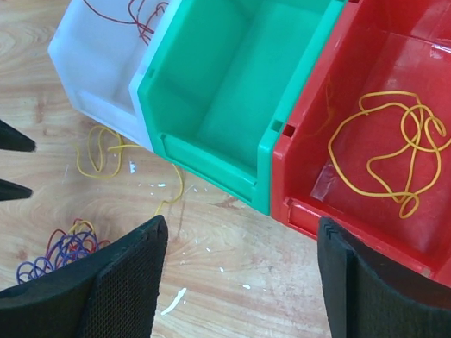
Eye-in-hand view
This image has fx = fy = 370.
What depth would a depth sensor at the camera report for the green plastic bin @ [254, 20]?
1. 54cm
2. 34cm
3. 88cm
4. 21cm
2.
Horizontal alignment with the white bin @ [100, 53] requires moving which way, left or right?
1. left
2. right
1.
How far must I push the gripper forward so the fingertips line up with the white bin @ [100, 53]?
1. 46cm
2. 24cm
3. 87cm
2.
